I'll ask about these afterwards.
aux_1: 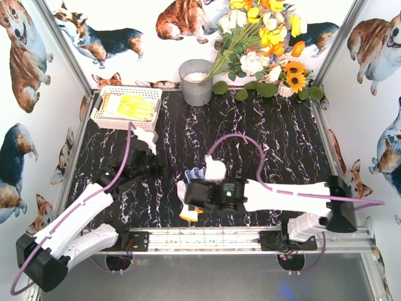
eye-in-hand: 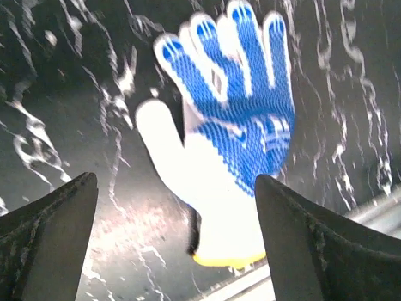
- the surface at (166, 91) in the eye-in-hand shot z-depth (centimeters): 28.7
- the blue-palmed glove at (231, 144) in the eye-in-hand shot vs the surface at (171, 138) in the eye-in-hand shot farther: surface at (171, 138) in the eye-in-hand shot
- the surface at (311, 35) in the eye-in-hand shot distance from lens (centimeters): 34.6
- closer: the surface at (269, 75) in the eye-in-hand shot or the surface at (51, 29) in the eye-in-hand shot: surface at (51, 29) in the eye-in-hand shot
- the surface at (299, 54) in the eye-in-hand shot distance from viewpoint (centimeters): 34.3
